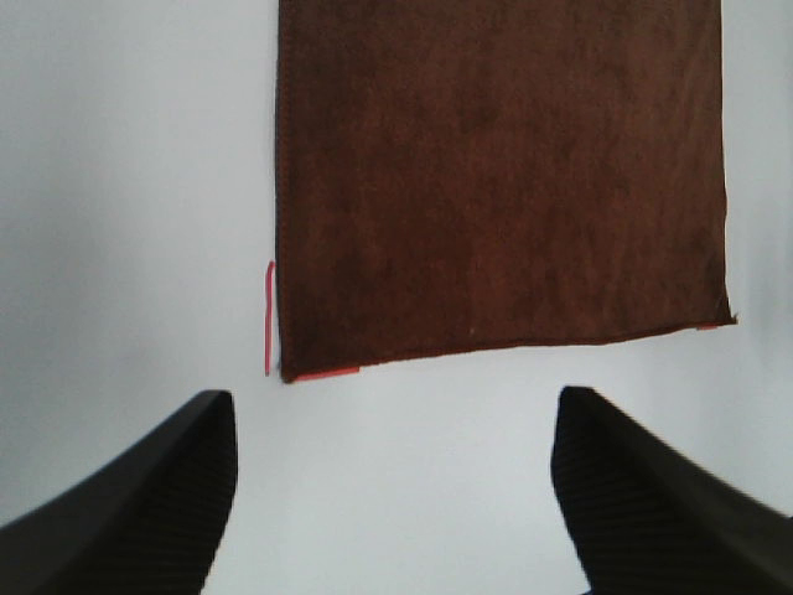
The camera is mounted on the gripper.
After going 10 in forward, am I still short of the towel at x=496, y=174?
no

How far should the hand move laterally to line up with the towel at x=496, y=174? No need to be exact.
0.05 m to the right, roughly.

